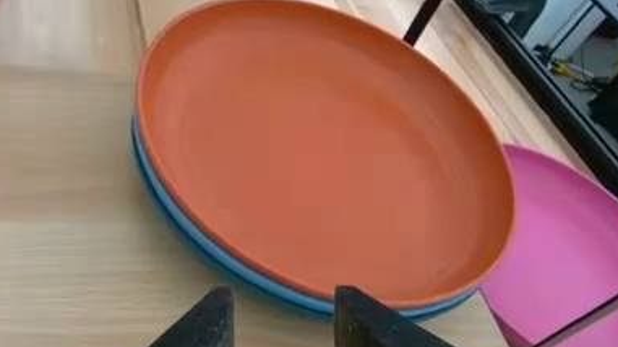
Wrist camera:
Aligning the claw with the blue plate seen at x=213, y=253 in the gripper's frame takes 2.2cm left and 3.4cm down.
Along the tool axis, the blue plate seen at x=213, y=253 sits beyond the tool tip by 9.9cm.
